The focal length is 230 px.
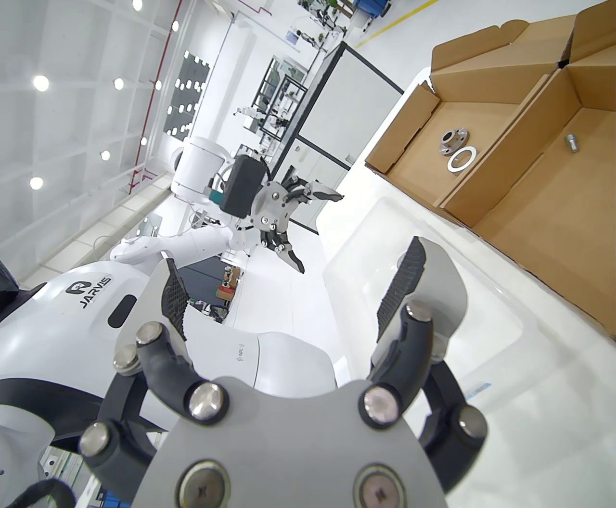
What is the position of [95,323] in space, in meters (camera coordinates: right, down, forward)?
(-0.298, 0.115, 0.338)

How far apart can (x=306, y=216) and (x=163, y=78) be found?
6.41 m

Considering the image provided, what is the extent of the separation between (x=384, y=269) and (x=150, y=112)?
278.84 inches

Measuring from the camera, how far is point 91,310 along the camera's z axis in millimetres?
345

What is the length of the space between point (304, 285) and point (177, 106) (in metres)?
5.73

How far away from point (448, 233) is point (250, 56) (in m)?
6.68

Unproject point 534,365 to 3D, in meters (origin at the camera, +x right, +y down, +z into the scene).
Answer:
(0.240, 0.118, 0.205)

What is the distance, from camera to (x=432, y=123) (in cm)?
50.7

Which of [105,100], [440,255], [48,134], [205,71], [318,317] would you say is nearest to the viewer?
[440,255]

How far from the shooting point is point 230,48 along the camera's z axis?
16.857ft

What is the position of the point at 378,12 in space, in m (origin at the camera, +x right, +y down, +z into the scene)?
(1.483, -4.053, 3.686)

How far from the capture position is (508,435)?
0.20 metres

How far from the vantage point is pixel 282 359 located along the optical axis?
474 millimetres

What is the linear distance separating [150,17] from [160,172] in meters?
3.33

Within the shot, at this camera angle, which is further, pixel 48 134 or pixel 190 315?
pixel 48 134

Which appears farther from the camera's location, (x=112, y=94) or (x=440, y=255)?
(x=112, y=94)

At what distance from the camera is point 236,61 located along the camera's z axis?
5.26 meters

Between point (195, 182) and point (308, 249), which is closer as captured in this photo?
point (195, 182)

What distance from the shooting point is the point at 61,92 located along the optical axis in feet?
11.44

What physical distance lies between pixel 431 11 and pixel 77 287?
368.2 centimetres

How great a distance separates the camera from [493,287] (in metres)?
0.27

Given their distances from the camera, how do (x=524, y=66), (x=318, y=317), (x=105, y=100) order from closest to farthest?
(x=524, y=66), (x=318, y=317), (x=105, y=100)

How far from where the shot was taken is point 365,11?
12.416ft
